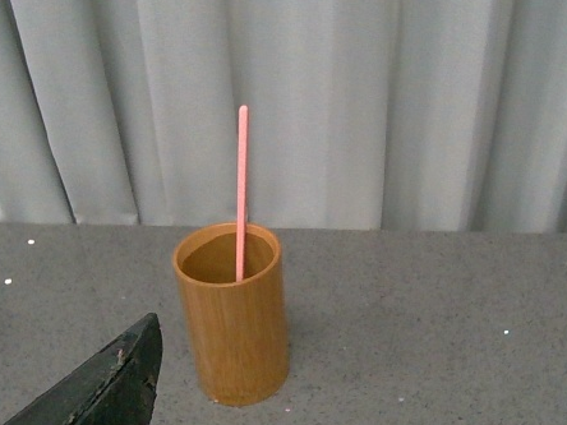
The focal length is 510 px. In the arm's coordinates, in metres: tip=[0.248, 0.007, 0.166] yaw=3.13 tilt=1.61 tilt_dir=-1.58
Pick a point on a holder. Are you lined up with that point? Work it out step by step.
Holder: at (231, 314)
Spot straight below the gripper: below the picture
Gap right in the picture ≈ -0.076 m
Gap up in the picture ≈ 0.210 m
Picture right, in the arm's axes = (cos(yaw), sin(yaw)) = (cos(3.13), sin(3.13)) = (-1.000, 0.012)
Picture up, in the arm's axes = (-sin(yaw), cos(yaw)) = (-0.012, -1.000)
Move = gap right * picture right + gap up * picture up = -0.076 * (-1.000, 0.012) + 0.210 * (-0.012, -1.000) = (0.073, -0.211) m
New position = tip + move = (0.248, 0.007) + (0.073, -0.211) = (0.321, -0.204) m
Distance to move = sqrt(0.073^2 + (-0.211)^2) = 0.223 m
Lined up (within 0.02 m)? 0.223 >= 0.02, so no
